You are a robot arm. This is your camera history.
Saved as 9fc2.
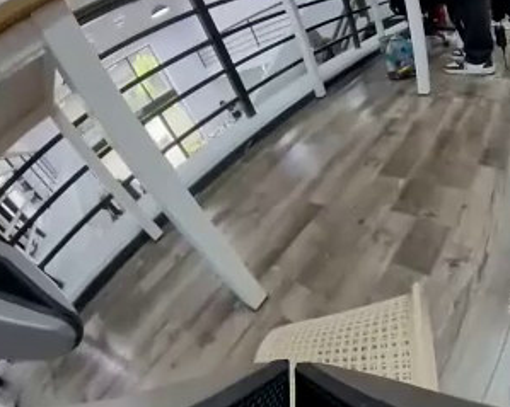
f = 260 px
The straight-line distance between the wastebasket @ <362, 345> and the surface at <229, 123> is 59.0 inches.
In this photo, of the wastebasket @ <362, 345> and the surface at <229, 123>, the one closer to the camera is the wastebasket @ <362, 345>.
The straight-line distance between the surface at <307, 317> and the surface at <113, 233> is 41.8 inches.
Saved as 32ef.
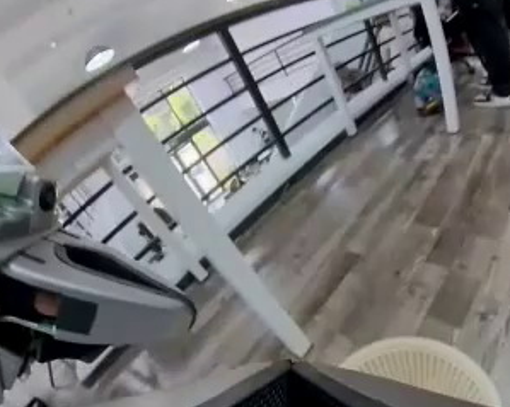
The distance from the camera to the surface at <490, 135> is 37.4 inches.
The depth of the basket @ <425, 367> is 11.6 inches.
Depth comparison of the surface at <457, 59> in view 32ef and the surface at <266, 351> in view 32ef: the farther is the surface at <457, 59> in view 32ef.
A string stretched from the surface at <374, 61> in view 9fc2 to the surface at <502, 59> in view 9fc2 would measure 40.0 inches.
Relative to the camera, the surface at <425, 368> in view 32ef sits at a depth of 11.6 inches.
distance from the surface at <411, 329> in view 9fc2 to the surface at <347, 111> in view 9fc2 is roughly 51.9 inches
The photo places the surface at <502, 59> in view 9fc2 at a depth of 45.5 inches.
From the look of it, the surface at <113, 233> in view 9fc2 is 47.7 inches from the camera.
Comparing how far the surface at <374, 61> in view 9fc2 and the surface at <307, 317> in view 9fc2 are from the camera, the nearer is the surface at <307, 317> in view 9fc2.
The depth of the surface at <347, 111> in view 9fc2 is 52.2 inches.
